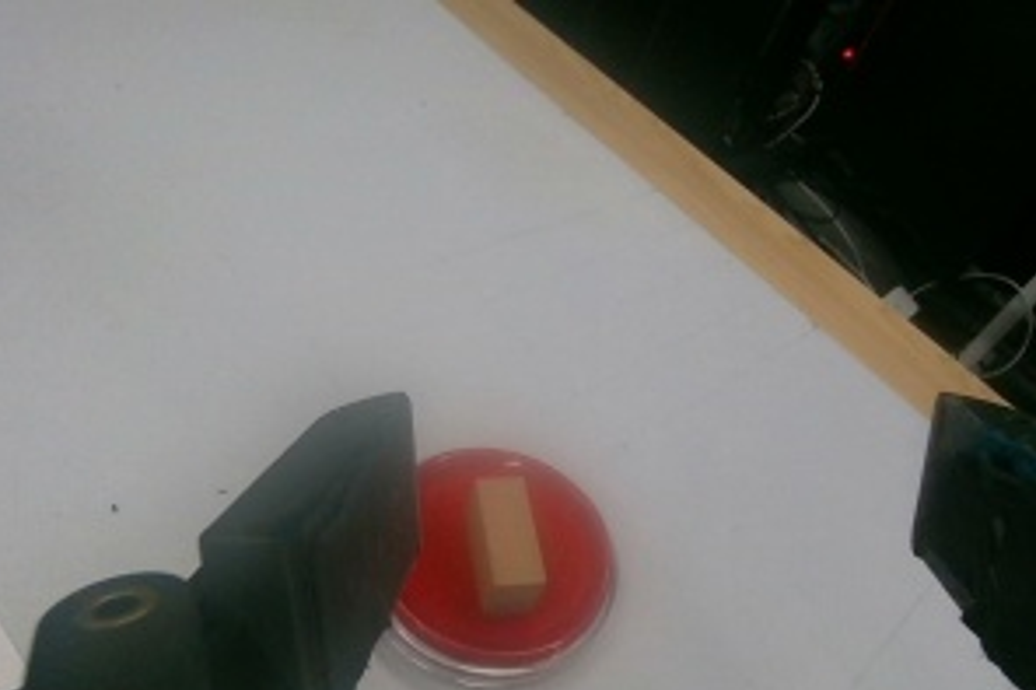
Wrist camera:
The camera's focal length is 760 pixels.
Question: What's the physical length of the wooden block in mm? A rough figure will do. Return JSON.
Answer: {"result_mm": 38}

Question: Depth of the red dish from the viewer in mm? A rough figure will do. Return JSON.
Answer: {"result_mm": 240}

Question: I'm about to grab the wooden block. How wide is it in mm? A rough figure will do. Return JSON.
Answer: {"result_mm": 16}

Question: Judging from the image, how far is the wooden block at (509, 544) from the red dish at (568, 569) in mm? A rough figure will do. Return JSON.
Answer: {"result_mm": 33}

